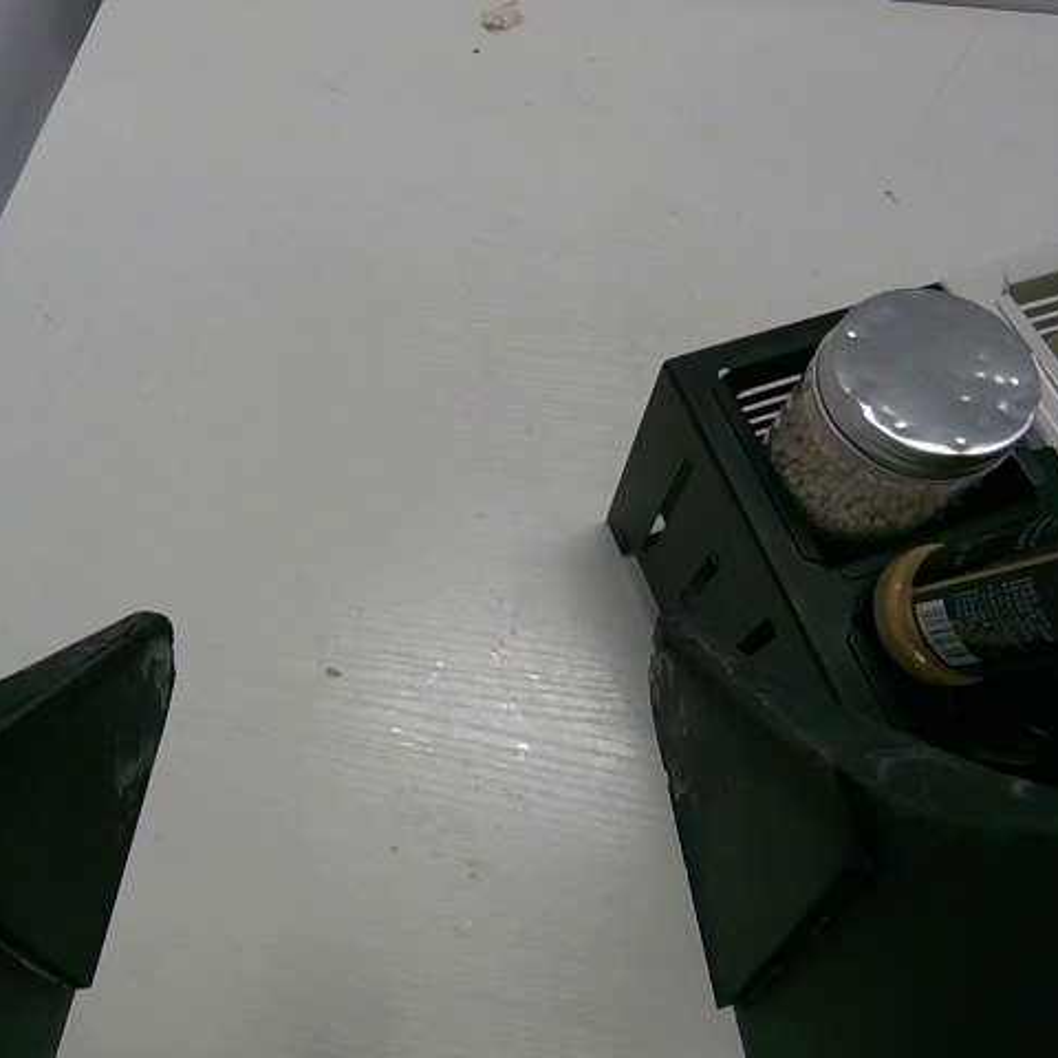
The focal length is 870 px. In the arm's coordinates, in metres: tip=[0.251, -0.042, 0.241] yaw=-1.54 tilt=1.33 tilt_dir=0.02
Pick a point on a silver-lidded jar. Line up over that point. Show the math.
Silver-lidded jar: pixel (918, 395)
Going straight down, the gripper lands at: (418, 820)
Gap right in the picture ≈ 0.137 m
Gap up in the picture ≈ 0.086 m
Picture right, in the arm's axes = (cos(yaw), sin(yaw)) = (cos(-1.54), sin(-1.54)) = (0.031, -1.000)
Picture up, in the arm's axes = (-sin(yaw), cos(yaw)) = (1.000, 0.031)
Move = gap right × picture right + gap up × picture up = 0.137 × (0.031, -1.000) + 0.086 × (1.000, 0.031) = (0.090, -0.134) m
Goal = tip + move = (0.251, -0.042) + (0.090, -0.134) = (0.341, -0.176) m
Distance to move = √(0.090² + (-0.134)²) = 0.161 m
Lined up before the move (within 0.02 m)? 0.161 ≥ 0.02, so no
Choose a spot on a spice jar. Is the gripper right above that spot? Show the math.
Spice jar: pixel (1054, 589)
Going straight down, the gripper lands at: (418, 820)
Gap right in the picture ≈ 0.145 m
Gap up in the picture ≈ 0.024 m
Picture right, in the arm's axes = (cos(yaw), sin(yaw)) = (cos(-1.54), sin(-1.54)) = (0.031, -1.000)
Picture up, in the arm's axes = (-sin(yaw), cos(yaw)) = (1.000, 0.031)
Move = gap right × picture right + gap up × picture up = 0.145 × (0.031, -1.000) + 0.024 × (1.000, 0.031) = (0.028, -0.144) m
Goal = tip + move = (0.251, -0.042) + (0.028, -0.144) = (0.279, -0.186) m
Distance to move = √(0.028² + (-0.144)²) = 0.147 m
Lined up (within 0.02 m)? 0.147 ≥ 0.02, so no
